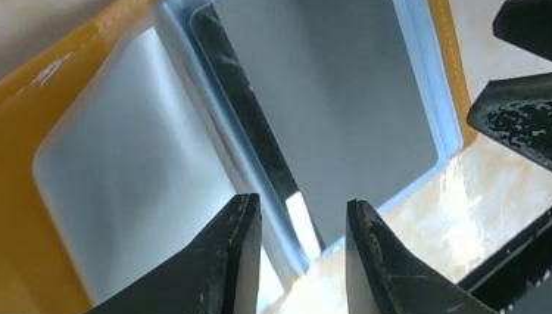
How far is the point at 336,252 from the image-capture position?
0.212m

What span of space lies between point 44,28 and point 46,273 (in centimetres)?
6.0

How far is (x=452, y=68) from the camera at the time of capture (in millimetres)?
211

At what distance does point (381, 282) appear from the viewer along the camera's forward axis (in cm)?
9.3

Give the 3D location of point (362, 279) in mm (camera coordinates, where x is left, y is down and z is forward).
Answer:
(-14, 20, 102)

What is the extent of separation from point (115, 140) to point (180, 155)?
1.7 centimetres

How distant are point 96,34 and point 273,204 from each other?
0.066 m

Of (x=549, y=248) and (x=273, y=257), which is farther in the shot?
(x=549, y=248)

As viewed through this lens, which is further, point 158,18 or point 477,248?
point 477,248

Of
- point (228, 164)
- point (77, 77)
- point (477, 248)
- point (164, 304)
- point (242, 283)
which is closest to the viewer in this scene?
point (164, 304)

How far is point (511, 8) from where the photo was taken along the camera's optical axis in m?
0.160

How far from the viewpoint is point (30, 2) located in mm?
136

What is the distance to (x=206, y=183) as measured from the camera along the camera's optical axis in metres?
0.170

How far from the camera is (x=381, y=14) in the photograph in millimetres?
175

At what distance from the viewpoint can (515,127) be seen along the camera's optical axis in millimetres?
141

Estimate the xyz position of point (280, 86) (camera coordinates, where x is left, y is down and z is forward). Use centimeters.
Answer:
(-0.1, -1.8, 16.6)

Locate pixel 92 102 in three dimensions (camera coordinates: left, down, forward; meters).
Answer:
(0.043, -0.013, 0.149)

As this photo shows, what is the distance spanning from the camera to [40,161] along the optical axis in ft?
0.487

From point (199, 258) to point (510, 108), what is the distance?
77mm

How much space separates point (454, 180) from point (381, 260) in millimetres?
138

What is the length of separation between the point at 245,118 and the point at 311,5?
3.4cm

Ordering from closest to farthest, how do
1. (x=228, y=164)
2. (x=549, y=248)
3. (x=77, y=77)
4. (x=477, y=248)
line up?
1. (x=77, y=77)
2. (x=228, y=164)
3. (x=477, y=248)
4. (x=549, y=248)
